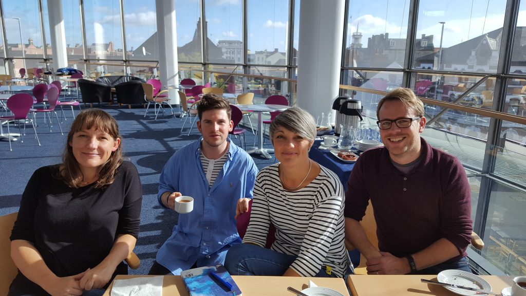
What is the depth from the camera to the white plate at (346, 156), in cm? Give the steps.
Edges: (331, 153), (358, 156)
Real span across the view ~ 22.5 cm
Span in pixels = sqrt((358 - 331)**2 + (156 - 153)**2) = 27 px
Focal length ~ 360 px
Distance = focal length * real span / span in pixels = 360 * 22.5 / 27 = 300.0 cm
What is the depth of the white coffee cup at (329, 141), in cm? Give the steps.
Edges: (321, 143), (336, 143)
Real span across the view ~ 13.6 cm
Span in pixels = 336 - 321 = 15 px
Distance = focal length * real span / span in pixels = 360 * 13.6 / 15 = 326.4 cm
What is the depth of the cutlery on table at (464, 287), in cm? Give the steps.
Edges: (420, 280), (499, 295)
Real span across the view ~ 25.3 cm
Span in pixels = sqrt((499 - 420)**2 + (295 - 280)**2) = 80 px
Distance = focal length * real span / span in pixels = 360 * 25.3 / 80 = 113.8 cm
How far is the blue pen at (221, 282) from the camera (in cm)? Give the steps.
Edges: (210, 272), (232, 290)
Real span across the view ~ 9.1 cm
Span in pixels = sqrt((232 - 210)**2 + (290 - 272)**2) = 28 px
Distance = focal length * real span / span in pixels = 360 * 9.1 / 28 = 117.0 cm
